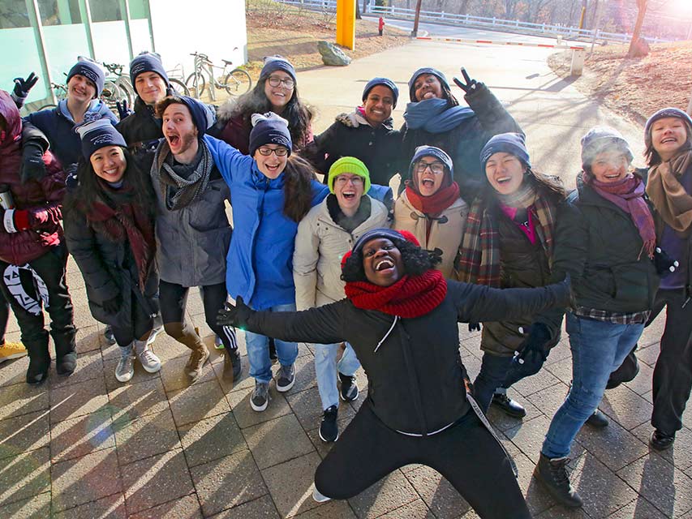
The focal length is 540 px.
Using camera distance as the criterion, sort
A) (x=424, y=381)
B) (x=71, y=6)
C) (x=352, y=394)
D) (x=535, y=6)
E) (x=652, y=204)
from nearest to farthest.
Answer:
(x=424, y=381) < (x=652, y=204) < (x=352, y=394) < (x=71, y=6) < (x=535, y=6)

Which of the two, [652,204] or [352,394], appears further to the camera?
[352,394]

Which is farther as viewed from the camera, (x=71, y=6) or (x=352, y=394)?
(x=71, y=6)

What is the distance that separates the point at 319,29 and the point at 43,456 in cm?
2997

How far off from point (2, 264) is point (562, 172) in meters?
8.22

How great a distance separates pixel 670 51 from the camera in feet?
63.5

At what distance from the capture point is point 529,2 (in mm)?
68792

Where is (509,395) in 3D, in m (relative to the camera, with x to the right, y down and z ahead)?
(1.21, 1.00, 4.00)

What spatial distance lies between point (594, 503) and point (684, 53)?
773 inches

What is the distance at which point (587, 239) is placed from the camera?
2.95m

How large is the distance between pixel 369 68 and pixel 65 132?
17.6 meters

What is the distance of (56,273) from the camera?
3.86 m

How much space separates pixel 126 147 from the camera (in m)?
3.52

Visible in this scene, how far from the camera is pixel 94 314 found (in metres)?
3.75

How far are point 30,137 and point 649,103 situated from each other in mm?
14265

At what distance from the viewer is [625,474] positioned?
3.33m

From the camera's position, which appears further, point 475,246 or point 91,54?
point 91,54

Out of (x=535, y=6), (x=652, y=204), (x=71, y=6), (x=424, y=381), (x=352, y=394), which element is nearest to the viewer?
(x=424, y=381)

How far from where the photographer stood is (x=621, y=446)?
356 cm

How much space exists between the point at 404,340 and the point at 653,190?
1.85m

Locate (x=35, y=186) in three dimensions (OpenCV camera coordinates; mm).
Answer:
(-2082, -492, 3575)

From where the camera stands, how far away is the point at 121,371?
4041mm

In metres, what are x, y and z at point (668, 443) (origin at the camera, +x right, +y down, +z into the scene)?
(2.08, 1.19, 3.52)
